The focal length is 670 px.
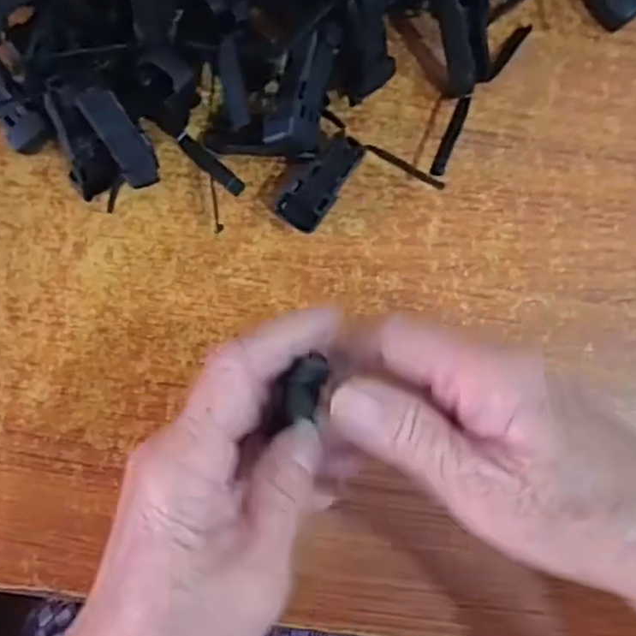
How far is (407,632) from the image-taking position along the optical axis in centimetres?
29.4

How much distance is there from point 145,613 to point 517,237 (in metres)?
0.229

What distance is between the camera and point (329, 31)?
27.4 centimetres

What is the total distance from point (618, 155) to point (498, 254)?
72 millimetres

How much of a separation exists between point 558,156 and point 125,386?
0.222 metres

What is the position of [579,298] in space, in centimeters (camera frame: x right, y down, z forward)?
(11.2, -0.7, 32.7)

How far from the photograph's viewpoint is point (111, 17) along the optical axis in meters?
0.265

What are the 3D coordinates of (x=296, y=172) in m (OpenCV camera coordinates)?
(-0.012, -0.064, 0.308)

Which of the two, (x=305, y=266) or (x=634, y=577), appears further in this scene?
(x=305, y=266)

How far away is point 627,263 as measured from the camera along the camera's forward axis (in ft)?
1.092

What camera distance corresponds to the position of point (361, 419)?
0.736ft

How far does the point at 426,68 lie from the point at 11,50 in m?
0.184

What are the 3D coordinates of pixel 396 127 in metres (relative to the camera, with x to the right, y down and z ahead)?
(0.032, -0.084, 0.320)

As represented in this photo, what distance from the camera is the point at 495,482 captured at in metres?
0.214

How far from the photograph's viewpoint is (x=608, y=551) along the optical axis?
207 millimetres

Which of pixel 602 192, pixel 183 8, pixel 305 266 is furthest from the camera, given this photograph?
pixel 602 192

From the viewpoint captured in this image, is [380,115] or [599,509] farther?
[380,115]

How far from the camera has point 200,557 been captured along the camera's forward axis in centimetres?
19.9

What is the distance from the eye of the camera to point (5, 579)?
259 mm

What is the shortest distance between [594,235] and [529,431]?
0.148m

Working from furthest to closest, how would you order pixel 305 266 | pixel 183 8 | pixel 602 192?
pixel 602 192, pixel 305 266, pixel 183 8

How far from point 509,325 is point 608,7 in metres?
0.145

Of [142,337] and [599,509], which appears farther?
[142,337]
